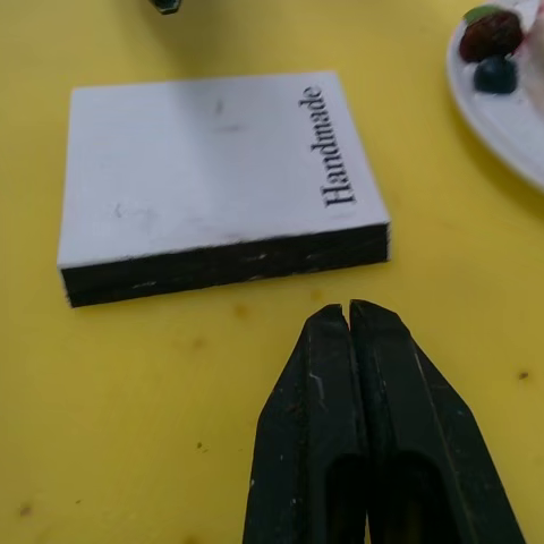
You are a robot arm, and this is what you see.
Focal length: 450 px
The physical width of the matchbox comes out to 8.4 centimeters.
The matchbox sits 12.5 centimeters from the camera.
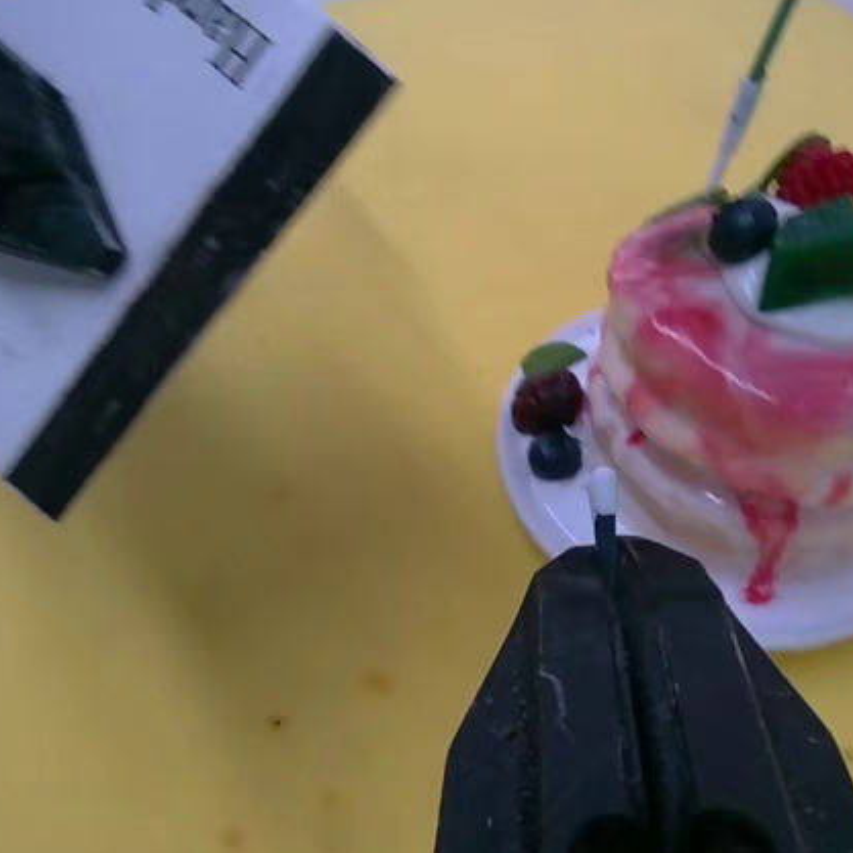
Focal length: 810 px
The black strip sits 11.1 centimeters from the camera.
